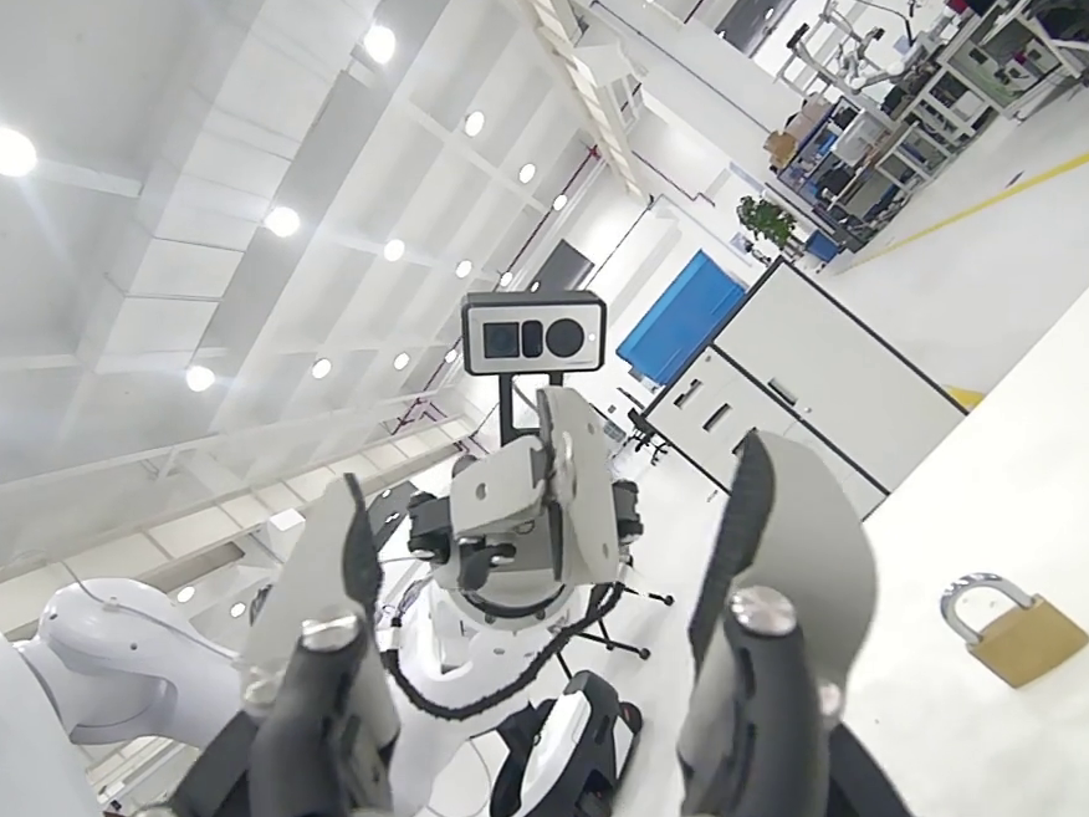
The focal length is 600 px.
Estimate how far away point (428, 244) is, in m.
5.362
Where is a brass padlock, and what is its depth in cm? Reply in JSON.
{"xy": [1032, 637], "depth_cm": 28.0}
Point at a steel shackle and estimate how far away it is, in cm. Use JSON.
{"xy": [982, 577], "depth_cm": 28.7}
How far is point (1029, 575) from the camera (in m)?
0.336
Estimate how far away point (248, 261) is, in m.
3.944
